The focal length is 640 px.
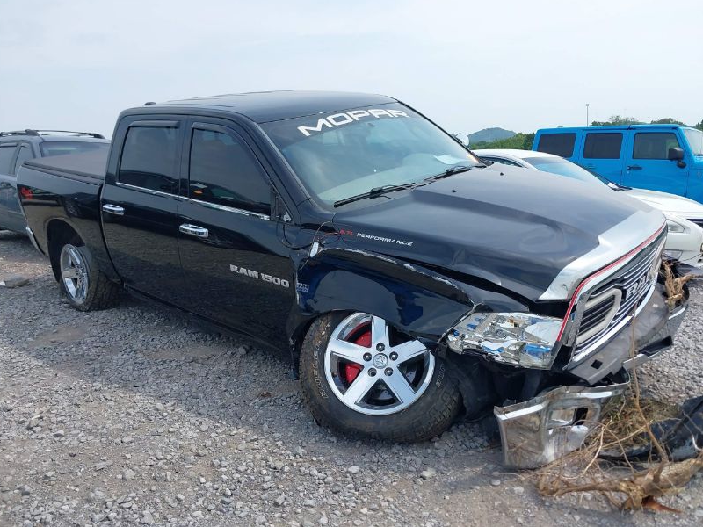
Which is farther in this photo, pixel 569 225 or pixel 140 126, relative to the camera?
pixel 140 126

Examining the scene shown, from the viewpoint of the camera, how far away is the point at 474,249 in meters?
3.04

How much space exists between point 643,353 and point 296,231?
1.97m

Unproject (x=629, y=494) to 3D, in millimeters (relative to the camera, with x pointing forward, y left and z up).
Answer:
(2660, -1166, -971)

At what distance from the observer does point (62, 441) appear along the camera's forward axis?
12.3 ft

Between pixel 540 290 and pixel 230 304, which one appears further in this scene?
pixel 230 304

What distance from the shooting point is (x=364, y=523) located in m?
2.81

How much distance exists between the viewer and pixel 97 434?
378 cm

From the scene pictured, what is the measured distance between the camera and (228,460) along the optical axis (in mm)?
3403

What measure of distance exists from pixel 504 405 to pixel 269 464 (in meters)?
1.26

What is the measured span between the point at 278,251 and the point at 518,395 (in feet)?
5.12

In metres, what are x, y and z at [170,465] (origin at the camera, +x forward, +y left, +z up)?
(3.40, 0.96, -1.07)

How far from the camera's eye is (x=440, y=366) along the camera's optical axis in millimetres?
3203

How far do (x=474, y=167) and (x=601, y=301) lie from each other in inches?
68.3

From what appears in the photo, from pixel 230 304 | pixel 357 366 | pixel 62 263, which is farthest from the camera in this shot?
pixel 62 263

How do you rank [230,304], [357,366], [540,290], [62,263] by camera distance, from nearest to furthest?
[540,290], [357,366], [230,304], [62,263]

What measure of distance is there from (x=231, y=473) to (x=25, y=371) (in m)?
2.39

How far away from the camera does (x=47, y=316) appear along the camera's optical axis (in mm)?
6106

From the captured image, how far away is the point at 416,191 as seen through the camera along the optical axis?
12.5ft

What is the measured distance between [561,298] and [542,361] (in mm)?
295

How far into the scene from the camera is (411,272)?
3089 mm

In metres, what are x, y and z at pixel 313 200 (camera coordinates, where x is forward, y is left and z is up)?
(3.67, 0.22, 0.36)

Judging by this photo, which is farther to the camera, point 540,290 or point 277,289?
point 277,289
